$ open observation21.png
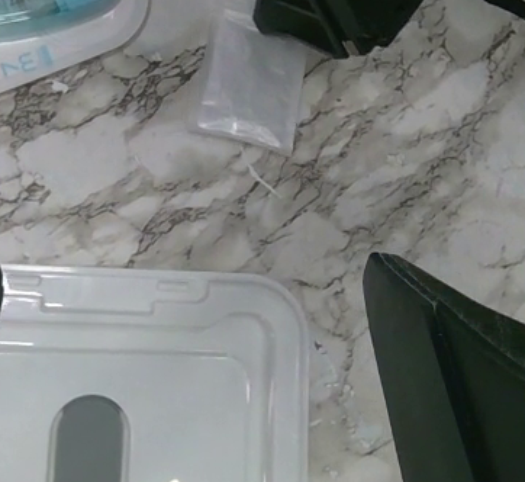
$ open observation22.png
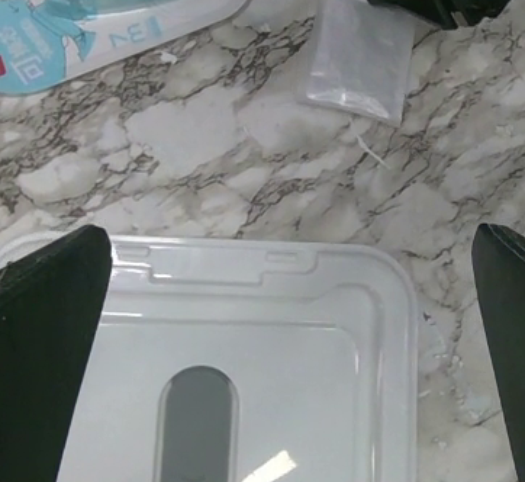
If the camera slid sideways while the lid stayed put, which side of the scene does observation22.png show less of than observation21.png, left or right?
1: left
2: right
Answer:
2
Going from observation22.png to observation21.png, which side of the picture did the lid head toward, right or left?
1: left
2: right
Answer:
1
